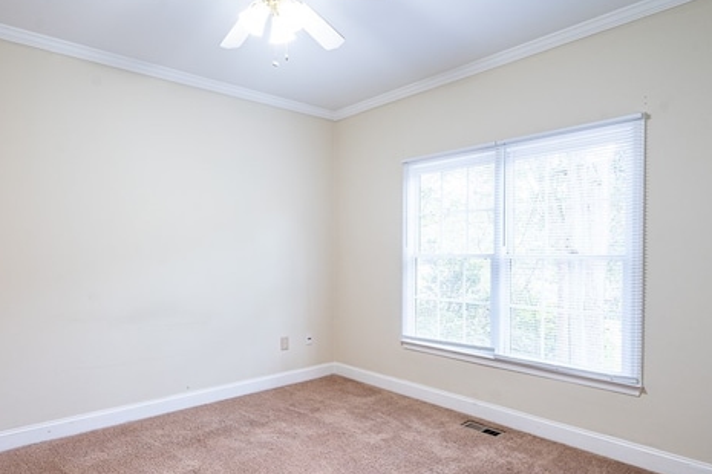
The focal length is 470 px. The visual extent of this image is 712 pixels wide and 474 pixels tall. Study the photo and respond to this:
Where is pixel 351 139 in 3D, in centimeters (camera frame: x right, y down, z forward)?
(-6, -95, 466)

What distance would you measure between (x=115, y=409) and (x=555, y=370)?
3057mm

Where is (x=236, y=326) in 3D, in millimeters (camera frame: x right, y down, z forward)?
(-1042, 780, 3944)

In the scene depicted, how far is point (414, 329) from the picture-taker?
13.4 ft

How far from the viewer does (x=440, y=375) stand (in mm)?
3825

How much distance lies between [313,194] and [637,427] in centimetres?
311

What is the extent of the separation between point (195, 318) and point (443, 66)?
9.10ft

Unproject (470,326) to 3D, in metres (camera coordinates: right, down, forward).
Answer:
(0.87, 0.70, 3.70)

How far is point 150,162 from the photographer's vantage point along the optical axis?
11.4 ft

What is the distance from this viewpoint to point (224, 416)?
11.2ft

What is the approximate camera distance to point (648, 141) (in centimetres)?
288

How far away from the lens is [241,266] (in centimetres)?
401

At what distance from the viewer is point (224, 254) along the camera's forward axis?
153 inches

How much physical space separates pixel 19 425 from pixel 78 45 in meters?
2.55

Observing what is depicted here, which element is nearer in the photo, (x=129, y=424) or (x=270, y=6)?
(x=270, y=6)

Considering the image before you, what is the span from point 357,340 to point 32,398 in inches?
107

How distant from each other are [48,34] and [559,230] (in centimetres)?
356

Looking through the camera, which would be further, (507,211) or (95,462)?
(507,211)

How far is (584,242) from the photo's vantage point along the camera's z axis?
3.10 metres

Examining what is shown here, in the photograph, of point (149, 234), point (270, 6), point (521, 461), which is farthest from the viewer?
point (149, 234)

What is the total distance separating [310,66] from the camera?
3.59 meters

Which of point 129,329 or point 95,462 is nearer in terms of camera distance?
point 95,462

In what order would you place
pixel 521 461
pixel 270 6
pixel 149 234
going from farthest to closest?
pixel 149 234 > pixel 521 461 > pixel 270 6
